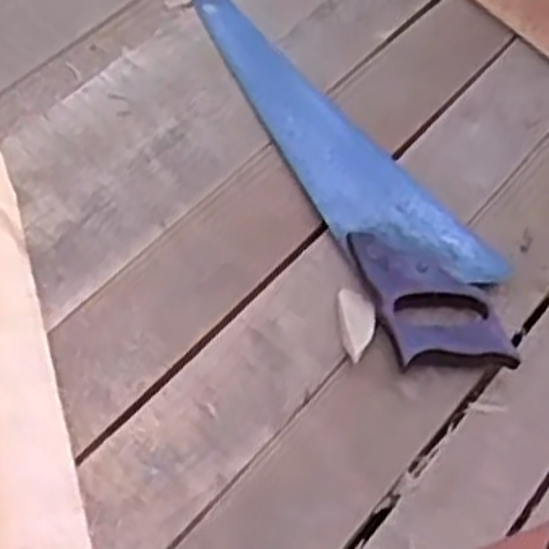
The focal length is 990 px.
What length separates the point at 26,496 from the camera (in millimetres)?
665

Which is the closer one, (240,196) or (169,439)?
(169,439)

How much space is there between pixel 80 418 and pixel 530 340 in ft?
1.197

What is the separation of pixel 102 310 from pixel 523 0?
22.44 inches

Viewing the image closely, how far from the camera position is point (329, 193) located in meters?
0.885

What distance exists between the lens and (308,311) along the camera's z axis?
813mm

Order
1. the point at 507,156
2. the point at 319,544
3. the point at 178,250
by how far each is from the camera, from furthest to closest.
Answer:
the point at 507,156 > the point at 178,250 > the point at 319,544

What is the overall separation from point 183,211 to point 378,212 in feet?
0.559

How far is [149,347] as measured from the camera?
0.781 metres

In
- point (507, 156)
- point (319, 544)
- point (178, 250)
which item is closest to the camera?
point (319, 544)

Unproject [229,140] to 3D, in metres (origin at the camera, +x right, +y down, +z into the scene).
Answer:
(-0.043, -0.126, 0.921)

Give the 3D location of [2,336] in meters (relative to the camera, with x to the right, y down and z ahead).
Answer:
(-0.210, 0.047, 0.751)

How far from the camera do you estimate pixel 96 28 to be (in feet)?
3.298

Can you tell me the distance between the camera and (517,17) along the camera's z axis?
1.039 meters

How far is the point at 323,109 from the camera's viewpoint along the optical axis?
3.048ft

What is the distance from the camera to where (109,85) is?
94.8 centimetres

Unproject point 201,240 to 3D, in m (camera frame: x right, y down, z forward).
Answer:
(-0.064, -0.030, 0.853)

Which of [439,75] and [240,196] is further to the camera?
[439,75]

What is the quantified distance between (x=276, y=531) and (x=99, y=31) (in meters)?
0.555

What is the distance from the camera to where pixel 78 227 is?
84.1 centimetres

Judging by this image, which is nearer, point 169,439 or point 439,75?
point 169,439

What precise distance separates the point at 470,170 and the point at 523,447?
28.6cm

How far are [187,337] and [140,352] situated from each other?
40mm
